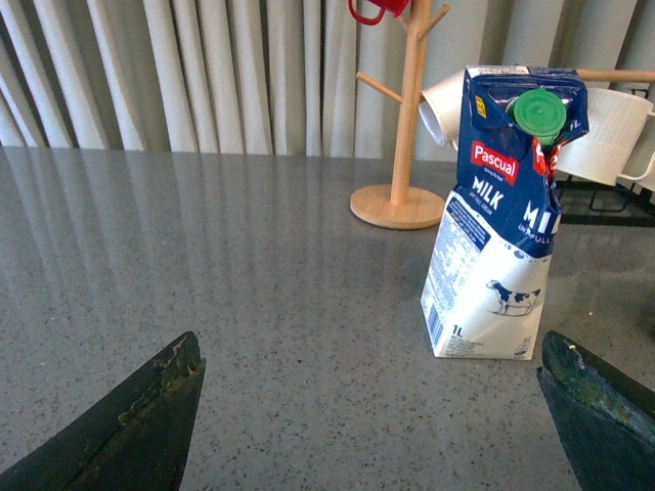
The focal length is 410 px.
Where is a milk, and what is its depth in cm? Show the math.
Pixel: (500, 215)
Opposite edges: (476, 357), (532, 70)
Size in the image = √((532 − 476)² + (357 − 70)²) = 292 px
Actual size ≈ 19.5 cm
Distance = focal length × actual size ÷ size in the image = 410 × 19.5 ÷ 292 = 27.4 cm
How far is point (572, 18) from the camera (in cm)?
63.1
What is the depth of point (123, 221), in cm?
48.5
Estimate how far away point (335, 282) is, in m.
0.390
